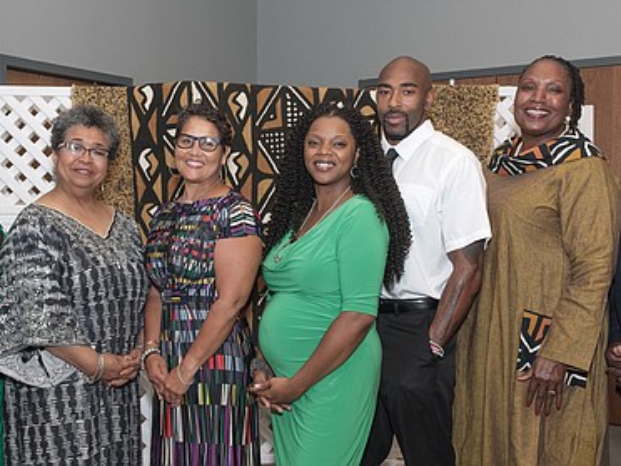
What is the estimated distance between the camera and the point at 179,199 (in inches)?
89.0

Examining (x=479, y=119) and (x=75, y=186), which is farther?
(x=479, y=119)

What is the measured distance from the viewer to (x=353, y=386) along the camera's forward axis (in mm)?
2062

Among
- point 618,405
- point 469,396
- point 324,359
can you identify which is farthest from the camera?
point 618,405

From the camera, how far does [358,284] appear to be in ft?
6.52

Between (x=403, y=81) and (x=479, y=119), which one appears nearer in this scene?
(x=403, y=81)

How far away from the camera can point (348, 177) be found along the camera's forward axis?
214 cm

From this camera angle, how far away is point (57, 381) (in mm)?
2115

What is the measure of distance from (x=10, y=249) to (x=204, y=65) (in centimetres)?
382

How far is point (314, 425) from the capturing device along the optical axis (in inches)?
80.9

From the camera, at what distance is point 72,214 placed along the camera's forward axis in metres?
2.16

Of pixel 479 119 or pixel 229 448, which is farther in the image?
pixel 479 119

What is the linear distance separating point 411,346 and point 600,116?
2.99 meters

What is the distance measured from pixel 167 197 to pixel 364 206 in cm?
137

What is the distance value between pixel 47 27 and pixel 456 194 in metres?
3.10

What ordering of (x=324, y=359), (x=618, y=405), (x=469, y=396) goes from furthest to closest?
(x=618, y=405), (x=469, y=396), (x=324, y=359)

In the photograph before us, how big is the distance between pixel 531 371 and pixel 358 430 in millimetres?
532

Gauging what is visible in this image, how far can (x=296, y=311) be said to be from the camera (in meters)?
2.07

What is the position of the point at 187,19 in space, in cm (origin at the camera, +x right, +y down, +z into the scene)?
(-85, -148, 554)

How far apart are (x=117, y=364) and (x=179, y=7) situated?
12.6 ft

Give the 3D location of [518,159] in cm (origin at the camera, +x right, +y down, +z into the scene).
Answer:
(60, -21, 231)

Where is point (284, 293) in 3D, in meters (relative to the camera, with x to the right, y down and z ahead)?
(-0.07, 0.16, 2.11)

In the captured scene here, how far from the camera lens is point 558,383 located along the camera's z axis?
2195 mm
